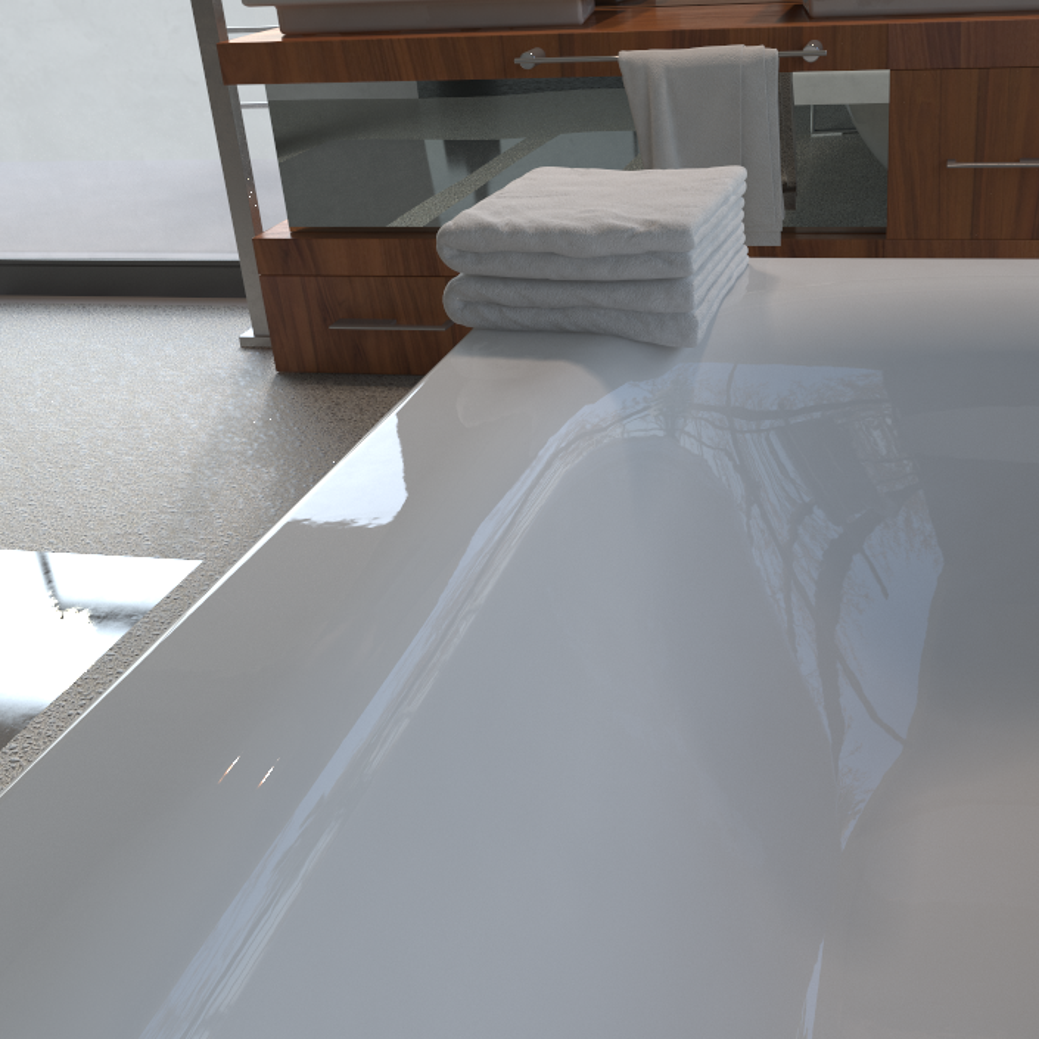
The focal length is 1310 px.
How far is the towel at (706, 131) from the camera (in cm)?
244.3
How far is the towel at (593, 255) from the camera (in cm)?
158.4
